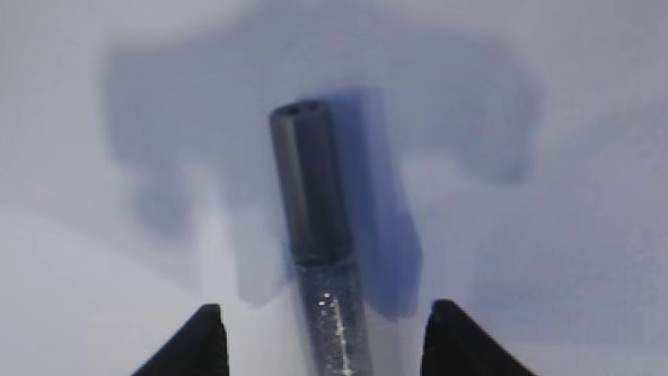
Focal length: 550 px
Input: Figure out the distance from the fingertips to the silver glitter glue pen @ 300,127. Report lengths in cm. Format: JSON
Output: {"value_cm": 4.3}
